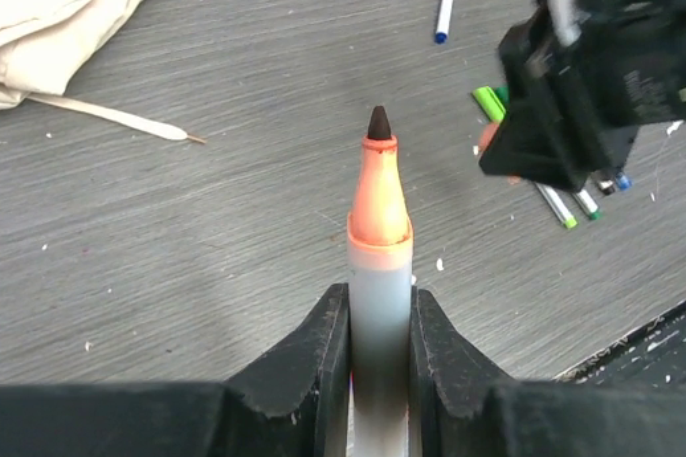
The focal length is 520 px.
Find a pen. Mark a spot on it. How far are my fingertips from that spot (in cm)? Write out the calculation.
Where the fingertips would meet: pixel (375, 297), depth ≈ 14.9 cm
Pen: pixel (379, 249), depth ≈ 10.7 cm
Ahead = object depth - fingertip depth = 10.7 - 14.9 = -4.2 cm
Right of the fingertips ≈ 0.1 cm
Down from the fingertips ≈ -1.5 cm
Straight-line distance = √(ahead² + right² + down²) = √((-4.2)² + 0.1² + (-1.5)²) = 4.5 cm
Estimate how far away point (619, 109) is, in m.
0.25
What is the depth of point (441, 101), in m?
0.43
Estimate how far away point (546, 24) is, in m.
0.25
